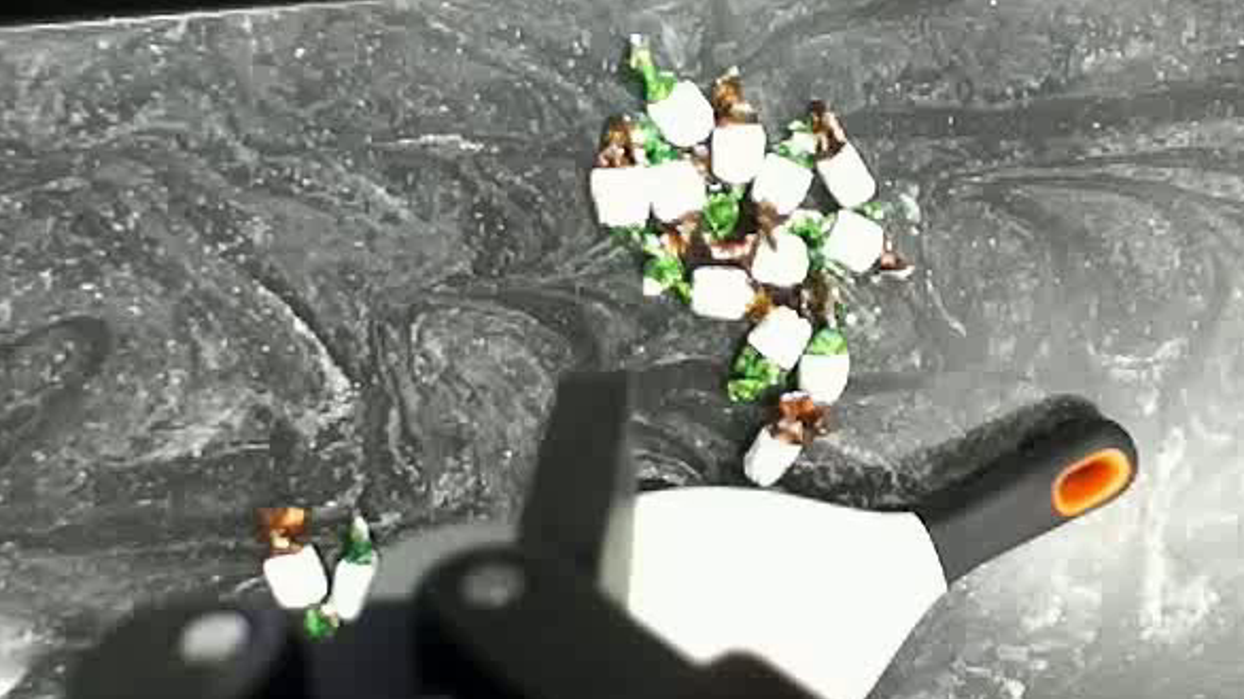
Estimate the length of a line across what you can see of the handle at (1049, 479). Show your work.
Real size ~ 9.4 cm
Edges: (932, 538), (1131, 439)
Apparent size = sqrt((1131 - 932)**2 + (538 - 439)**2) = 222 px
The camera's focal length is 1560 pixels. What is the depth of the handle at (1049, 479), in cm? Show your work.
Depth = focal length * real size / apparent size = 1560 * 9.4 / 222 = 66.1 cm
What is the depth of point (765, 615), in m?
0.633
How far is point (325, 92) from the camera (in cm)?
56.7
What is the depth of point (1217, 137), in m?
0.654
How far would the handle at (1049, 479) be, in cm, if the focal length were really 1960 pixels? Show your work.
Depth = focal length * real size / apparent size = 1960 * 9.4 / 222 = 83.0 cm
